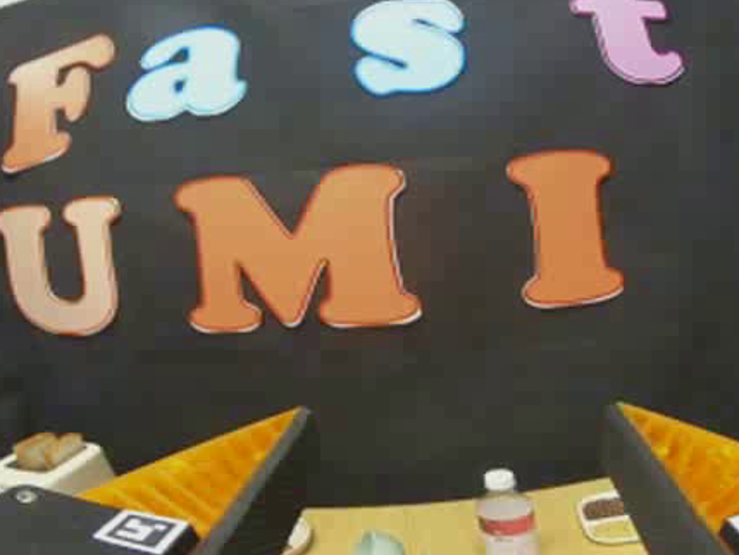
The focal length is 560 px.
Query: how far the small capped bottle @ <510, 521> from point <546, 481>
In centimetres, please.
Result: About 33.8 cm
Query: From this vantage point, how far off is the small capped bottle @ <510, 521>? In centimetres, please.
Result: About 52.7 cm
Query: Point <62, 321> and point <455, 452>: distance? In centimetres, please.
Result: About 69.3 cm
Query: From the camera's point of view, is point <360, 61> more than 200 cm away?
Result: No
Query: What's the 3D distance point <14, 73> to point <345, 347>? In centimetres, please.
Result: About 85.3 cm
